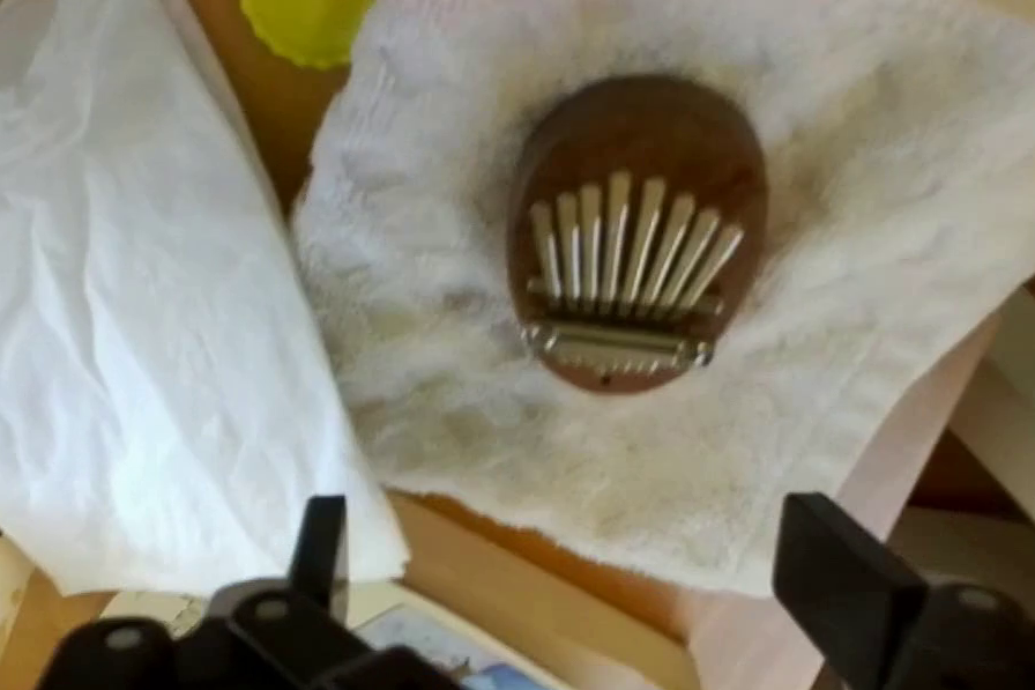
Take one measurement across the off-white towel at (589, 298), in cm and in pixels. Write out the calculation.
Physical size ≈ 15.5 cm
Edges: (311, 298), (1005, 298)
Size in pixels = 1005 - 311 = 694 px
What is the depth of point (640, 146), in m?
0.150
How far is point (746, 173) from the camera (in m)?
0.155
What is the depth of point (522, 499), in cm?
22.8
